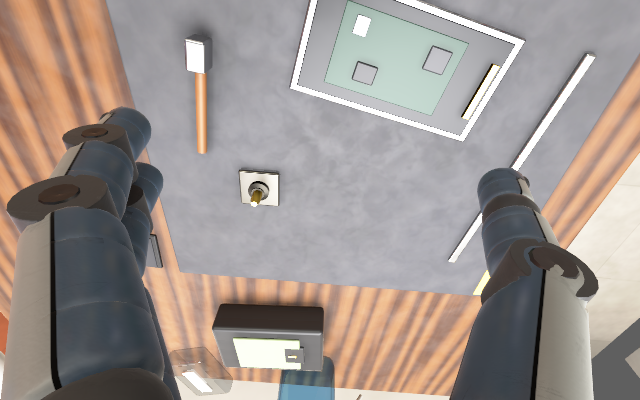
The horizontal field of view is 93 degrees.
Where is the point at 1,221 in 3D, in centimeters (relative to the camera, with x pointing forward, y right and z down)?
(62.9, -65.6, 4.4)

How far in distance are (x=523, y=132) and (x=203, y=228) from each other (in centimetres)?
58.1

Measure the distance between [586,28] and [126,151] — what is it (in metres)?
0.53

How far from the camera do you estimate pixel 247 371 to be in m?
0.96

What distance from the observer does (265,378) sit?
982 millimetres

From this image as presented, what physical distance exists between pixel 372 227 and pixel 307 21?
0.36 meters

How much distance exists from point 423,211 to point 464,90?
22.0cm

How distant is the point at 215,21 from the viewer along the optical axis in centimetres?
39.6

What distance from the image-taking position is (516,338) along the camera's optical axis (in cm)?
6.0

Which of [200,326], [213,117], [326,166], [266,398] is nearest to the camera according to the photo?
[213,117]

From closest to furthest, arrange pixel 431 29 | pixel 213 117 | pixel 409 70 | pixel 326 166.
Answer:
pixel 431 29, pixel 409 70, pixel 213 117, pixel 326 166

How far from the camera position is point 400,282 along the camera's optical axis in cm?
67.4

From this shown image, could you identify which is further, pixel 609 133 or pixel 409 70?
pixel 609 133

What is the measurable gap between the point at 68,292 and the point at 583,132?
0.62 meters

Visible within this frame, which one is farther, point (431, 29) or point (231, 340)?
point (231, 340)

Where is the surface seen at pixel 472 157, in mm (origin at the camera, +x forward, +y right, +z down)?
(494, 247, -69)

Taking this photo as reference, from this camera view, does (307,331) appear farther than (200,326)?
No

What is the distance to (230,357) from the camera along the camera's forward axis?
2.513 ft

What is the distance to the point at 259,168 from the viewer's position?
52.0 centimetres

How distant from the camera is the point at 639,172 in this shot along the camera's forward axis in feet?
4.40

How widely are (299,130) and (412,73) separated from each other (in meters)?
0.18

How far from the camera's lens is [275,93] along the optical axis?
44.6cm

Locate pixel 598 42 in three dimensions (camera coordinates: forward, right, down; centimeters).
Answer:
(39.5, 36.0, -20.3)
